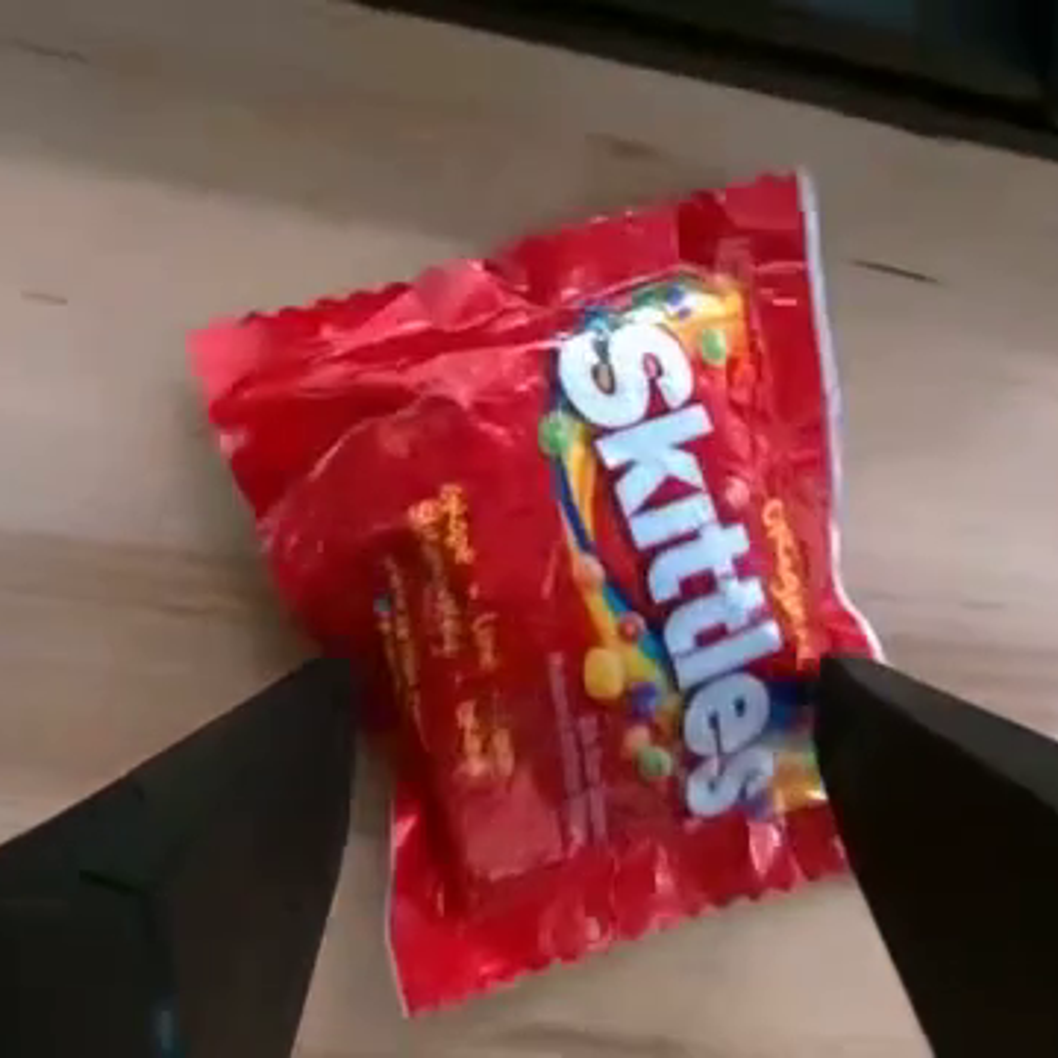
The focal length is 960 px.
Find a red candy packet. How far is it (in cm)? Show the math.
Position in the image: (551, 636)
Edges: (493, 256), (711, 909)
Apparent size = sqrt((711 - 493)^2 + (909 - 256)^2) = 688 px
Real size ≈ 8.0 cm
Depth = focal length * real size / apparent size = 960 * 8.0 / 688 = 11.2 cm
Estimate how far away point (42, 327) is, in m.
0.11
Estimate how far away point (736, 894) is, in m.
0.11
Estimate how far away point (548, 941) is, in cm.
11.1
